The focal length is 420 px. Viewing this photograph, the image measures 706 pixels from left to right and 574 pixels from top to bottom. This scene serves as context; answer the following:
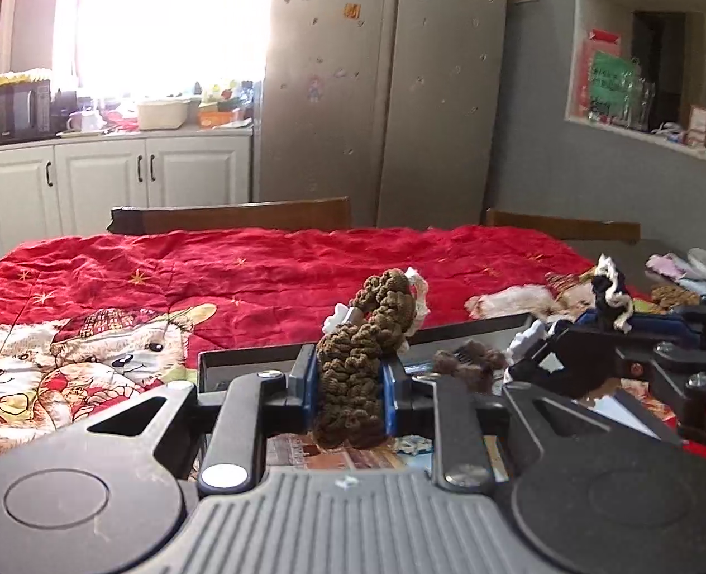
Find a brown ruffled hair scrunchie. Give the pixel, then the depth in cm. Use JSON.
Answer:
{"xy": [361, 348], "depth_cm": 14.6}

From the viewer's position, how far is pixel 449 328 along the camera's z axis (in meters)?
0.366

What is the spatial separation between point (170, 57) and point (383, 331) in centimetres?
218.6

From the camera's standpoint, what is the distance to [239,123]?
166.9 centimetres

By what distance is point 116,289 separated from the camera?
0.424m

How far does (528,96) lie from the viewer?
1376 millimetres

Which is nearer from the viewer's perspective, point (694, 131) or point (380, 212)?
point (694, 131)

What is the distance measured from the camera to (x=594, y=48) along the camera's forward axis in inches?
41.12

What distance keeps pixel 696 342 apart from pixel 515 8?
5.716ft

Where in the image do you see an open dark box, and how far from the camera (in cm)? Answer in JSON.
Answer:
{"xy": [241, 356], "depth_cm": 30.9}

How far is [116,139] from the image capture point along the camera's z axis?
57.42 inches

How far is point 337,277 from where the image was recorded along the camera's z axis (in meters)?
0.514

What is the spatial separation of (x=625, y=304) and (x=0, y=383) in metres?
0.437

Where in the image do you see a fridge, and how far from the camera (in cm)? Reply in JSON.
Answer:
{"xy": [386, 69], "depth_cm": 130.2}

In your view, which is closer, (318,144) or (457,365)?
(457,365)

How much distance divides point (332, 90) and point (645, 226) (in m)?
1.086

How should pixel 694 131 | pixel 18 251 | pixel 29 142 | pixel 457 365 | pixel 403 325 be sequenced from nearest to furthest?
pixel 403 325, pixel 457 365, pixel 18 251, pixel 694 131, pixel 29 142

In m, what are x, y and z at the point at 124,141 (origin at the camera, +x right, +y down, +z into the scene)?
(-0.959, -0.592, 1.474)

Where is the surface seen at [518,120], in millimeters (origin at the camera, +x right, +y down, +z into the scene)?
(655, -644, 1449)

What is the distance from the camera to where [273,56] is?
1.188 metres
